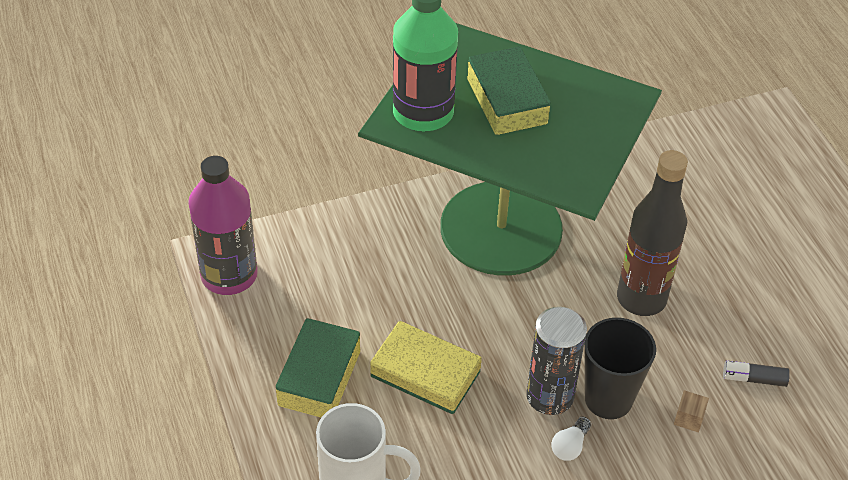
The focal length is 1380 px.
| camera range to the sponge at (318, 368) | 1.50 m |
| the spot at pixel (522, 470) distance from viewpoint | 1.47 m |
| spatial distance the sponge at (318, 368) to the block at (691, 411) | 0.41 m |
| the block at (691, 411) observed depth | 1.49 m |
